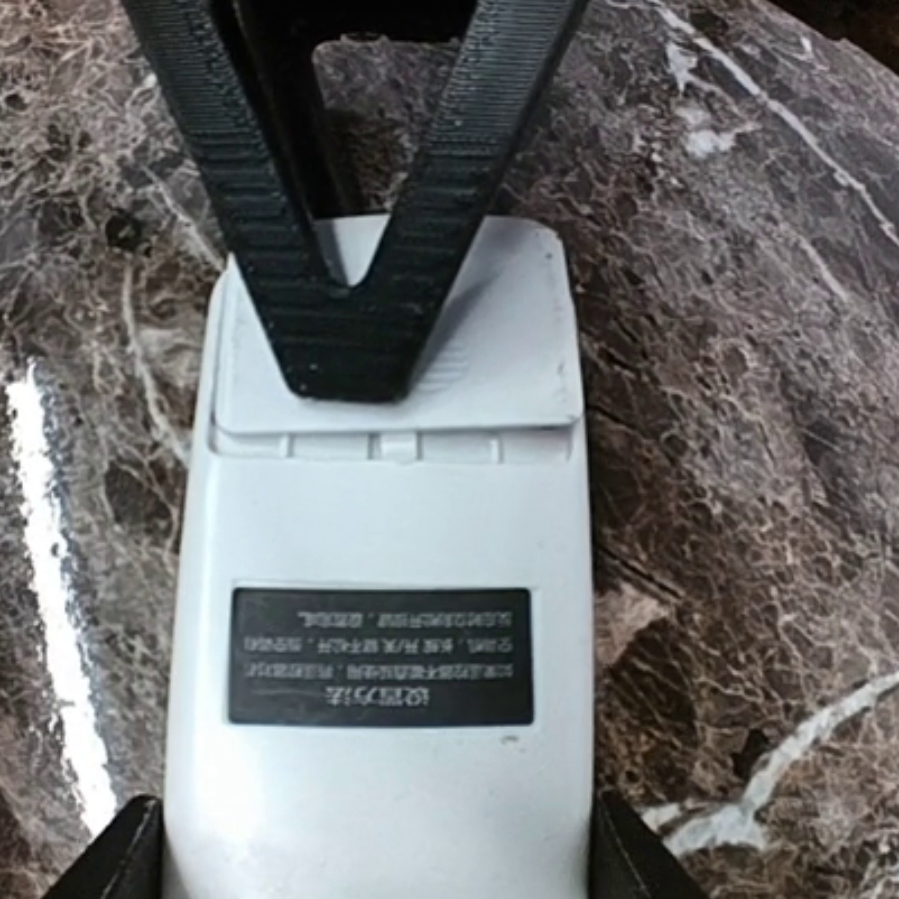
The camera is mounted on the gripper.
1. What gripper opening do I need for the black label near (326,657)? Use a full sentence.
From the image, the width of the black label near (326,657) is estimated at 16 mm.
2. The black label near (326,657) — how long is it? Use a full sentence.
End to end, the black label near (326,657) spans about 37 mm.
